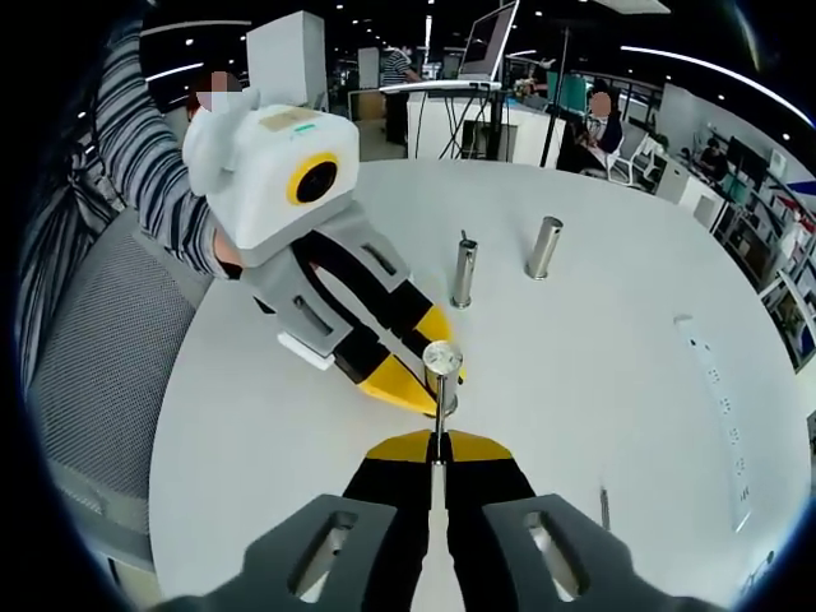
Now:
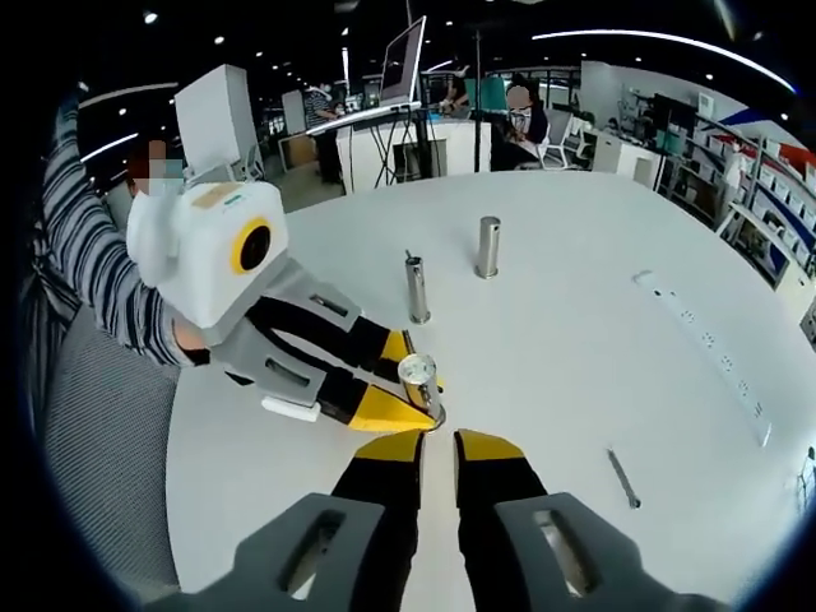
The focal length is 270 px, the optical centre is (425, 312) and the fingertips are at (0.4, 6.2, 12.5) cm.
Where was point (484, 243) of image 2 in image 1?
[541, 243]
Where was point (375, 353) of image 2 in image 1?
[410, 323]
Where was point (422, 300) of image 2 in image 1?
[467, 285]
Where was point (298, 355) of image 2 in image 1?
[331, 301]
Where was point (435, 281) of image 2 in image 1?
[483, 268]
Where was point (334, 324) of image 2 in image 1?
[379, 280]
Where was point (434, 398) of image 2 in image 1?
[450, 389]
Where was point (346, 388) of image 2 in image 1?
[366, 350]
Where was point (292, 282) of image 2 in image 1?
[349, 225]
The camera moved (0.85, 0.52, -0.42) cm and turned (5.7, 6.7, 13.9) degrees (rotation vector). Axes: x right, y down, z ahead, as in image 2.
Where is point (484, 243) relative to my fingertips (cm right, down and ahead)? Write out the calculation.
In image 1: (541, 243)
Lens distortion: small
Without the rotation = (541, 243) rotated by (-5.7, -6.7, -13.9) degrees = (488, 252)
Parallax in y = 252 - 243 = 9 px, too small to triangulate
Depth by eye ~ 25.6 cm
Right of the camera ~ 5.9 cm
Down from the camera ~ -6.8 cm
Offset = (right, down, depth) - fingertips = (5.9, -6.8, 25.6) - (0.4, 6.2, 12.5) = (5.5, -13.0, 13.1) cm
Would closing now pinch that exact spot? no
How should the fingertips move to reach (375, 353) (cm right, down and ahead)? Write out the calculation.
In image 1: (410, 323)
Lens distortion: small
Without the rotation = (410, 323) rotated by (-5.7, -6.7, -13.9) degrees = (384, 357)
Parallax in x = 384 - 375 = 9 px, too small to triangulate
Depth by eye ~ 15.4 cm
Right of the camera = (x - centre x) * depth / focal length = (375 - 425) * 15.4 / 270 = -2.9 cm
Down from the camera = (y - centre y) * depth / focal length = (353 - 312) * 15.4 / 270 = 2.3 cm
Offset = (right, down, depth) - fingertips = (-2.9, 2.3, 15.4) - (0.4, 6.2, 12.5) = (-3.3, -3.9, 2.9) cm
Would closing now pinch that exact spot? no
